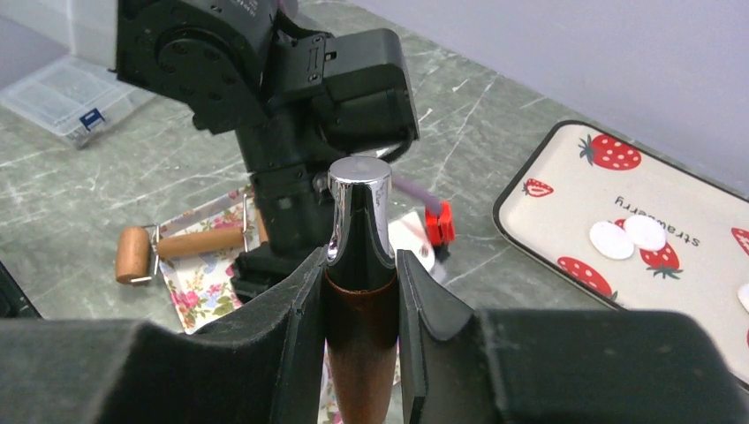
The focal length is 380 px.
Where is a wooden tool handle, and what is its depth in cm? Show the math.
Position in the image: (193, 243)
Endpoints: (156, 250), (242, 235)
Size in the image = sqrt((242 - 156)^2 + (250 - 235)^2) = 87 px
Real size: about 9.2 cm
Distance from the camera = focal length * real size / size in the image = 380 * 9.2 / 87 = 40.2 cm
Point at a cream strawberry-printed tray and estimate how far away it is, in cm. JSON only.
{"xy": [588, 181], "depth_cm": 53.1}
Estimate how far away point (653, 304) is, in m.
0.43
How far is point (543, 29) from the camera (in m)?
0.58
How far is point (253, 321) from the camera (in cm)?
8.0
